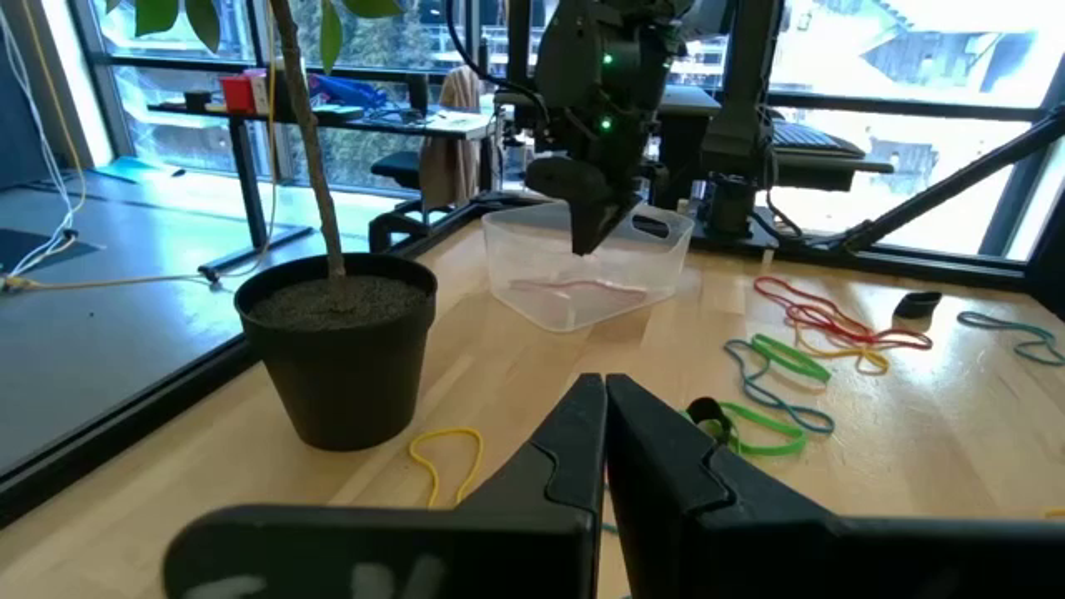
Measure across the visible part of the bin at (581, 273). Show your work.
Real size: about 20.5 cm
Edge pixels: (486, 267), (683, 267)
Apparent size = 683 - 486 = 197 px
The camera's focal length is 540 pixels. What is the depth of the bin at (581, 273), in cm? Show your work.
Distance from the camera = focal length * real size / apparent size = 540 * 20.5 / 197 = 56.2 cm
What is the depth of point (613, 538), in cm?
29.2
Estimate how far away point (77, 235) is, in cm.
313.8
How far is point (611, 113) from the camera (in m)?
0.435
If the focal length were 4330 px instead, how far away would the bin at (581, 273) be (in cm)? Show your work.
Distance from the camera = focal length * real size / apparent size = 4330 * 20.5 / 197 = 450.6 cm
